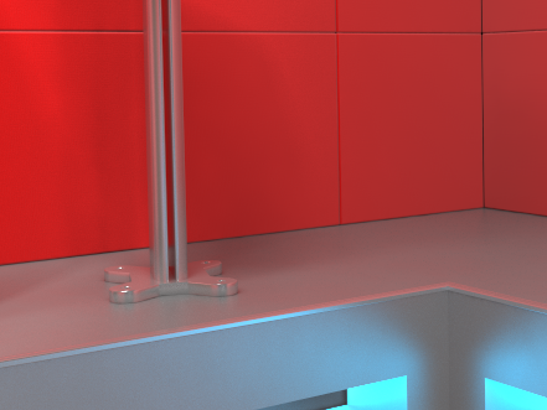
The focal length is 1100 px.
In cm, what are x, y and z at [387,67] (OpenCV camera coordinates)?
(30, -37, 290)

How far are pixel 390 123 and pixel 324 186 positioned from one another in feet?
0.87

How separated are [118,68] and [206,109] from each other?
0.24 metres

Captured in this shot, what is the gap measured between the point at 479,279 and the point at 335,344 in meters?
0.35

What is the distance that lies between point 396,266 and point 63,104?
82 cm

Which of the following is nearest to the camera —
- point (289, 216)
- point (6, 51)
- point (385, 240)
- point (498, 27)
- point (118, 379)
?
point (118, 379)

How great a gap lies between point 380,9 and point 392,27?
2.5 inches

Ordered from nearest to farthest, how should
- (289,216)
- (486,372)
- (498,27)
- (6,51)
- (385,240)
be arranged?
(486,372), (6,51), (385,240), (289,216), (498,27)

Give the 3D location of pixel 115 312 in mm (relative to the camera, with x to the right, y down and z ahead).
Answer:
(-266, 182, 1922)

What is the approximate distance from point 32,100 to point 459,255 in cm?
98

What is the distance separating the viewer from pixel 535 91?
9.52 ft

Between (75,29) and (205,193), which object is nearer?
(75,29)

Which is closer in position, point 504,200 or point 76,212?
point 76,212

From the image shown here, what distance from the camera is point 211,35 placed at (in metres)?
2.62

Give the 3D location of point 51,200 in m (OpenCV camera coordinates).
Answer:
(-0.48, -0.01, 2.46)

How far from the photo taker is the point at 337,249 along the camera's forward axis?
2494mm

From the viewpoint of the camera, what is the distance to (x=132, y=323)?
1835mm

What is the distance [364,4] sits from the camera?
2840 millimetres

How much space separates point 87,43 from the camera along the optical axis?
2467 mm

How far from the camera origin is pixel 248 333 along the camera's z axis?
183 centimetres

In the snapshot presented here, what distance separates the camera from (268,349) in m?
1.85

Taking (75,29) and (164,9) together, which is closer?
(164,9)

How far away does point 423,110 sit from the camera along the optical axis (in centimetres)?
298
